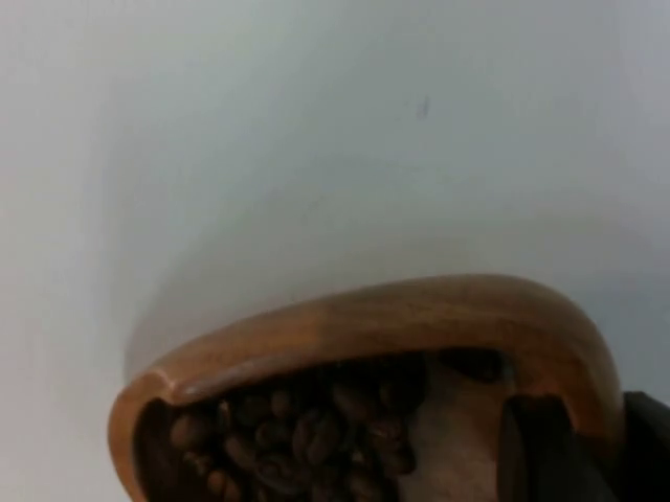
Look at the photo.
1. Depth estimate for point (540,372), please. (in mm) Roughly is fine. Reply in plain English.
The depth of point (540,372) is 105 mm.
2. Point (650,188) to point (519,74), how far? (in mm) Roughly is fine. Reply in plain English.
The direct distance between point (650,188) and point (519,74) works out to 36 mm.
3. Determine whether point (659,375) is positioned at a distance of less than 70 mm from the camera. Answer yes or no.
No.
